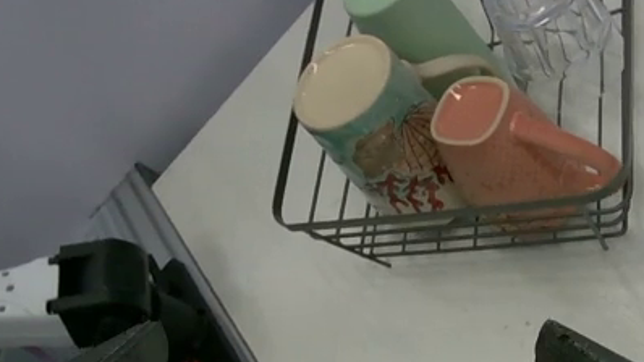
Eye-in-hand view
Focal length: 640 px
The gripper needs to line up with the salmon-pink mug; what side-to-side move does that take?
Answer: 3.7in to the right
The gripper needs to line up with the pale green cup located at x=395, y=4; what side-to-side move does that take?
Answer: 1.2in to the right
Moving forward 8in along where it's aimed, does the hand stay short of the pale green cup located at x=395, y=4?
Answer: yes
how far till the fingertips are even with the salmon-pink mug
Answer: approx. 8.0in
